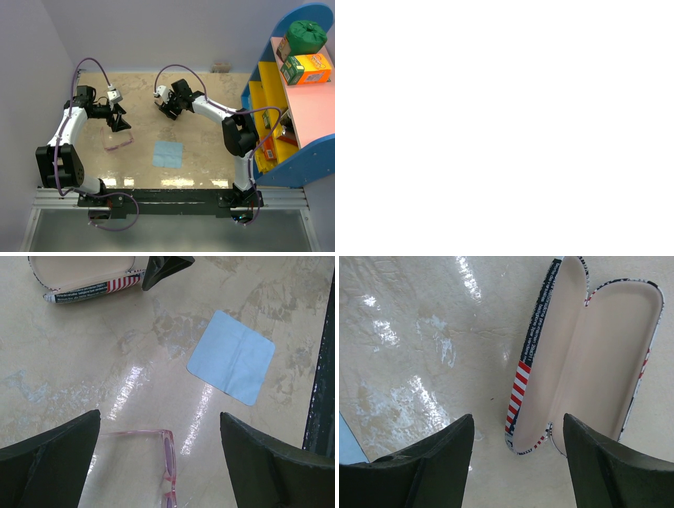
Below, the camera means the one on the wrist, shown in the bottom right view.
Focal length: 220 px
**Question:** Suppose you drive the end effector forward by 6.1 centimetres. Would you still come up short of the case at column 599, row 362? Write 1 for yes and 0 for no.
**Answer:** 1

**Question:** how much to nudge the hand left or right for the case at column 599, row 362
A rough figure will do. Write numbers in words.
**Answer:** right by eight centimetres

